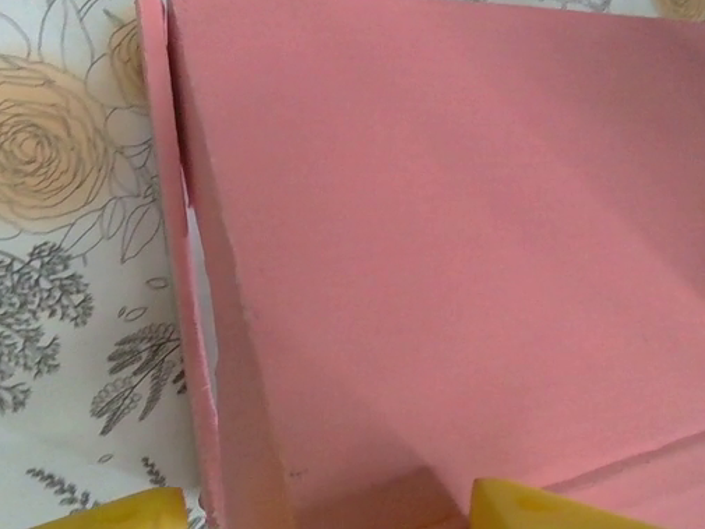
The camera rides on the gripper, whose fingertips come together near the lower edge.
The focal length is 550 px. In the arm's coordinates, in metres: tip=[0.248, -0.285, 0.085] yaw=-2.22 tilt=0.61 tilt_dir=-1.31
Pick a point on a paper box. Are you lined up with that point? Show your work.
Paper box: at (466, 210)
Going straight down, the gripper lands at: (325, 508)
Gap right in the image: about 0.041 m
Gap up in the image: about 0.056 m
Image right, in the arm's axes = (cos(yaw), sin(yaw)) = (cos(-2.22), sin(-2.22)) = (-0.605, -0.797)
Image up, in the arm's axes = (-sin(yaw), cos(yaw)) = (0.797, -0.605)
Move = gap right * image right + gap up * image up = 0.041 * (-0.605, -0.797) + 0.056 * (0.797, -0.605) = (0.020, -0.067) m
Target = tip + move = (0.248, -0.285) + (0.020, -0.067) = (0.268, -0.352) m
Length of the move = sqrt(0.020^2 + (-0.067)^2) = 0.070 m
Lined up (within 0.02 m)? 0.070 >= 0.02, so no
